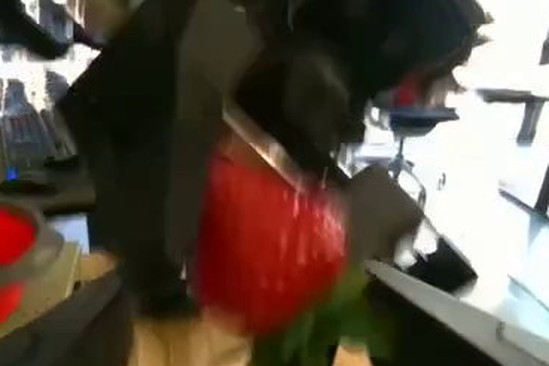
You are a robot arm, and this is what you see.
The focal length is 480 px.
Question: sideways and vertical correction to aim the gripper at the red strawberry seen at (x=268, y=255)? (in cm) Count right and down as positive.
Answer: (0.2, -1.1)

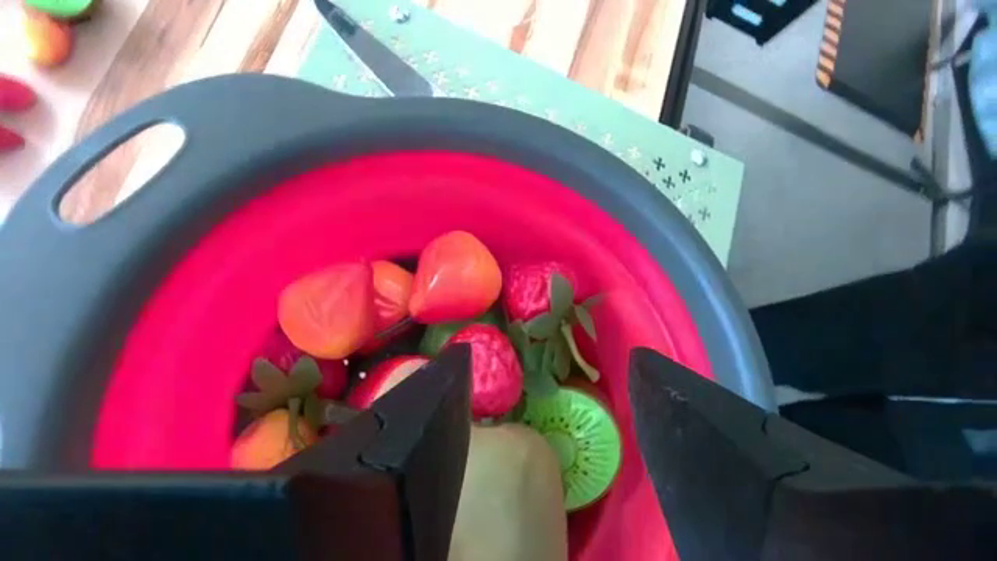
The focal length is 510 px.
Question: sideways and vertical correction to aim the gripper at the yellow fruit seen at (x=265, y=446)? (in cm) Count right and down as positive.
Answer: (-8.3, 4.5)

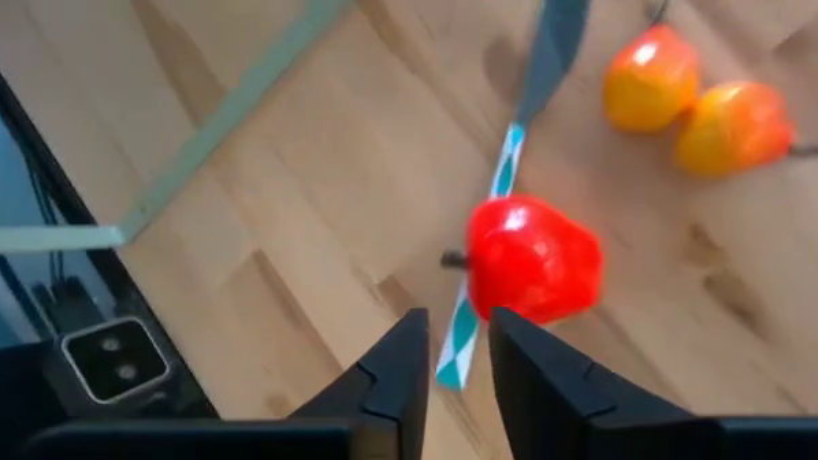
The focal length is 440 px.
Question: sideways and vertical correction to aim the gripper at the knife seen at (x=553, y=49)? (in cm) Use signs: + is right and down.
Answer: (4.3, -6.8)

